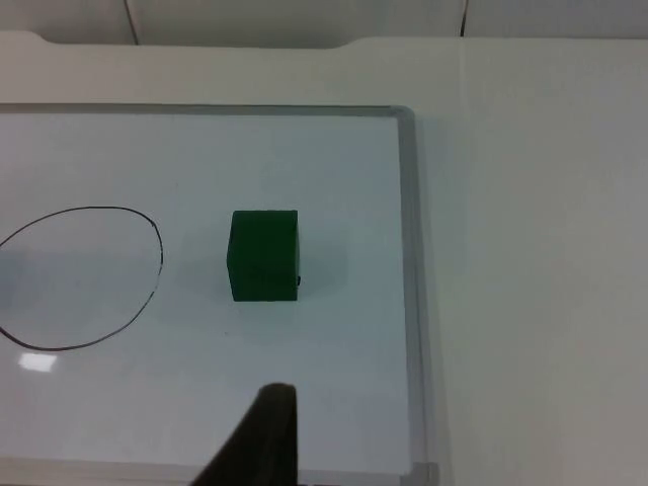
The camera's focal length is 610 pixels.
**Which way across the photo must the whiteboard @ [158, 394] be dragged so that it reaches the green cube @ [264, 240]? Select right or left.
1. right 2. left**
1

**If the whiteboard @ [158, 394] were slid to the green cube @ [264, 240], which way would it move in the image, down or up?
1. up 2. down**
1

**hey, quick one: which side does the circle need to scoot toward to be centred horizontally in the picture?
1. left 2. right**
2

